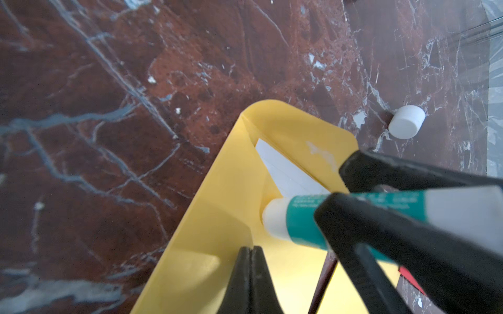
If this picture were projected onto a translucent screen, which side would the cap @ (406, 123) be on for someone watching from behind it: left or right? Return JSON.
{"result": "left"}

Which side of the envelope is the inner side, facing the cap @ (406, 123), in the image, left or right? Return JSON.
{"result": "right"}

Would the envelope need a longer hook than the cap @ (406, 123) to pull it in to the camera? Return JSON.
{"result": "no"}

